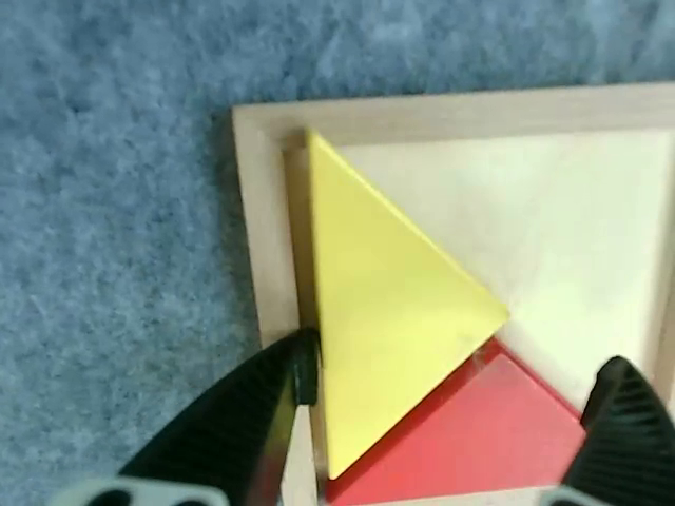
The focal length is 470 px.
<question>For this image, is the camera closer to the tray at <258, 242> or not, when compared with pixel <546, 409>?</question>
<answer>yes</answer>
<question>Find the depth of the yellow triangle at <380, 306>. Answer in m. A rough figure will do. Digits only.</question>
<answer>0.11</answer>
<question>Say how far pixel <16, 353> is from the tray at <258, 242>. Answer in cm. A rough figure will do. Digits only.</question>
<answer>7</answer>
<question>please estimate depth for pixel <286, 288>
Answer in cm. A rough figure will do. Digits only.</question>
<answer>11</answer>
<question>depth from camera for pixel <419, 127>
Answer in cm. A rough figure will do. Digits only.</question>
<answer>10</answer>
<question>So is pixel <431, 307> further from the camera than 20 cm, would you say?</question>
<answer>no</answer>
